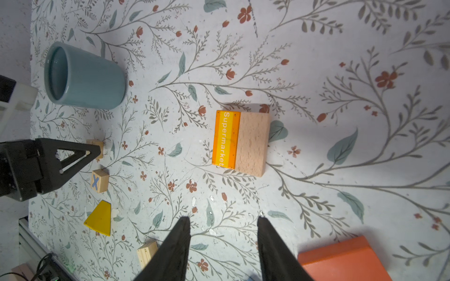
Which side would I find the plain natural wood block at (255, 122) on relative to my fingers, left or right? Right.
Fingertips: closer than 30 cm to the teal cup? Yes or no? Yes.
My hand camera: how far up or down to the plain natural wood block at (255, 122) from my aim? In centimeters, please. 2.9 cm up.
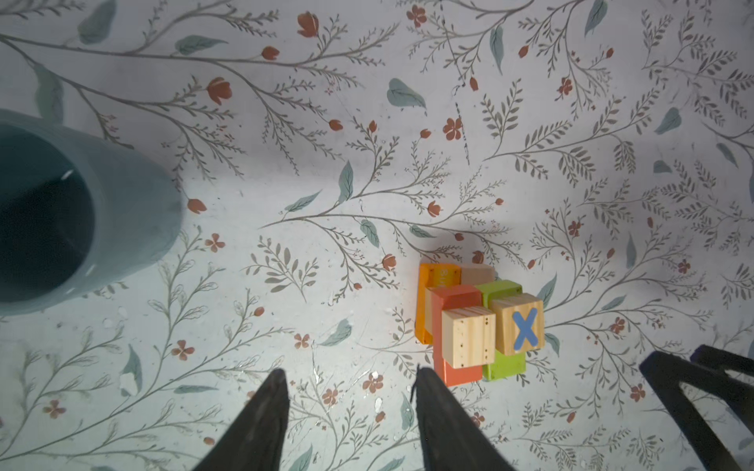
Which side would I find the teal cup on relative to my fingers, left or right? Left.
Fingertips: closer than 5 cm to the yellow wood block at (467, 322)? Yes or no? No.
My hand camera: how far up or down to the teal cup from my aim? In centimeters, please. 3.6 cm up.
